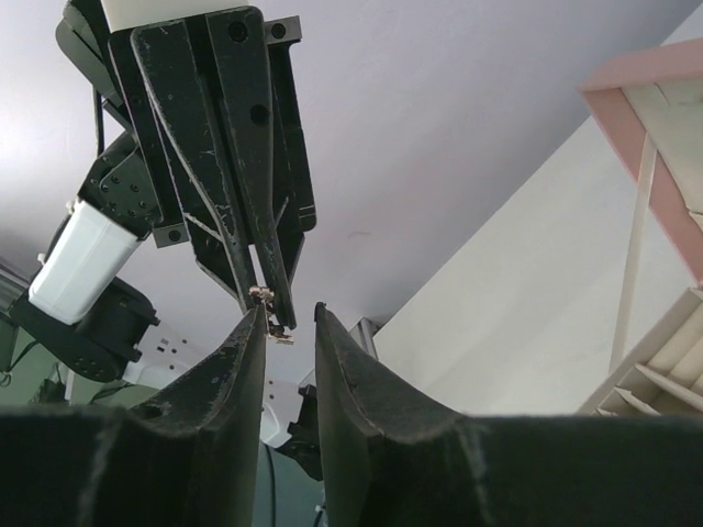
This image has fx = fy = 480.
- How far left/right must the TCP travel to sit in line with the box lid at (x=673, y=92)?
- 7.7 in to the right.
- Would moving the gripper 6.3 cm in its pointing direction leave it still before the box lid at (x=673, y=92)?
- Yes.
